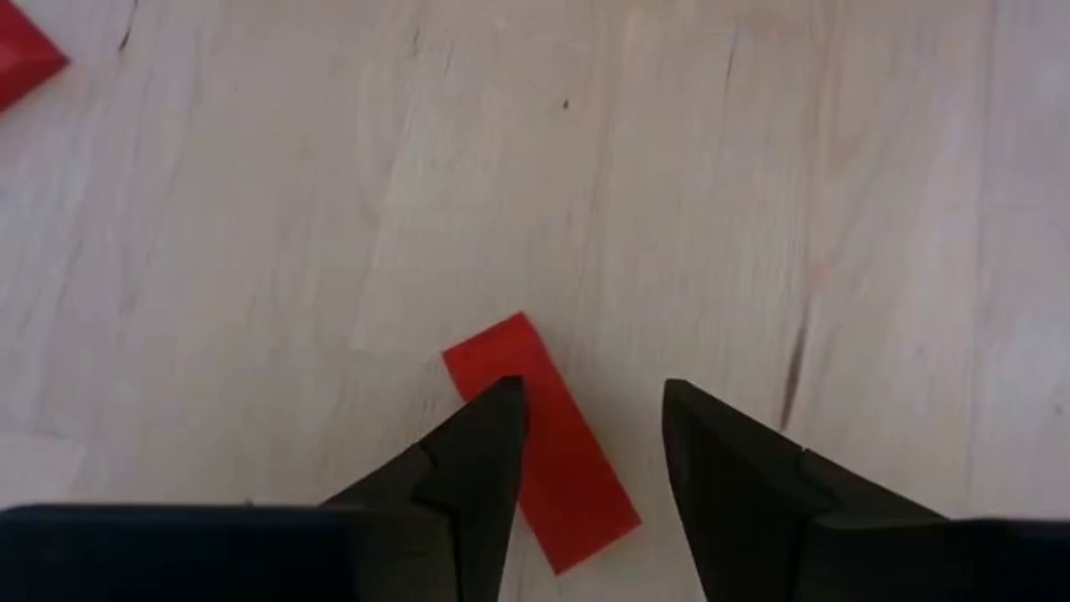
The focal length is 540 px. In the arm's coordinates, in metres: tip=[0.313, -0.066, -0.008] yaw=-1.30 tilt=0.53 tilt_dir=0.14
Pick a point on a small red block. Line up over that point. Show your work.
Small red block: at (544, 442)
Spot straight below the gripper: (589, 400)
Gap right in the picture ≈ -0.008 m
Gap up in the picture ≈ -0.008 m
Picture right, in the arm's axes = (cos(yaw), sin(yaw)) = (cos(-1.30), sin(-1.30)) = (0.267, -0.964)
Picture up, in the arm's axes = (-sin(yaw), cos(yaw)) = (0.964, 0.267)
Move = gap right · picture right + gap up · picture up = -0.008 · (0.267, -0.964) + (-0.008) · (0.964, 0.267) = (-0.010, 0.006) m
New position = tip + move = (0.313, -0.066) + (-0.010, 0.006) = (0.303, -0.060) m
Length of the move = √((-0.010)² + 0.006²) = 0.012 m
Lined up to begin with (within 0.02 m)? 0.012 < 0.02, so yes
